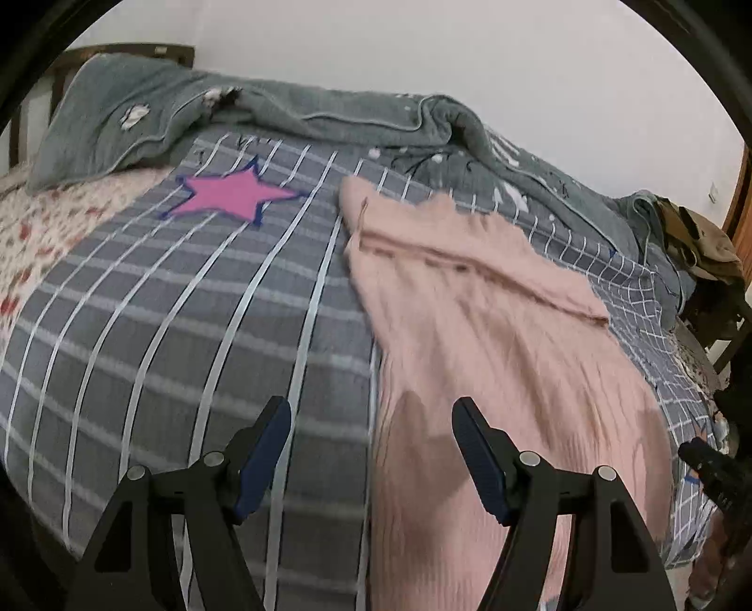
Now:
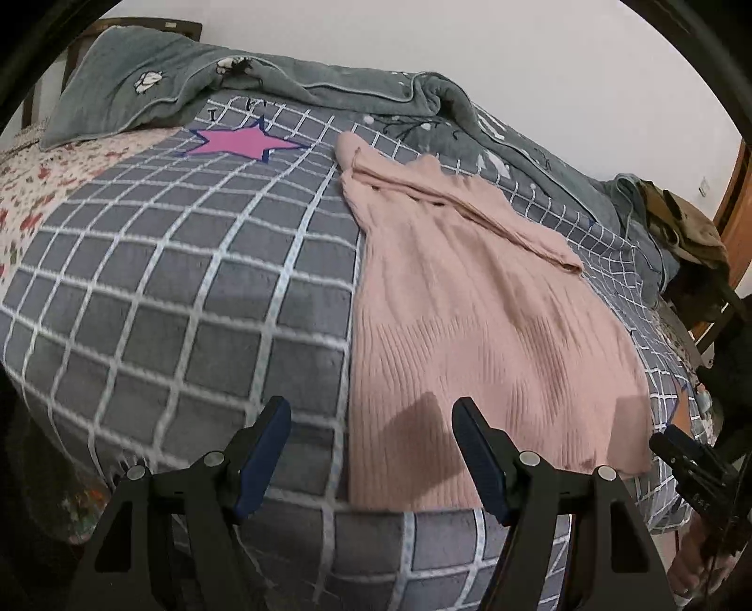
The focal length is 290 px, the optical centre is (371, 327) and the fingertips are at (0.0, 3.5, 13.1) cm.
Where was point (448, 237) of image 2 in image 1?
[472, 322]
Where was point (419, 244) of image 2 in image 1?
[440, 344]
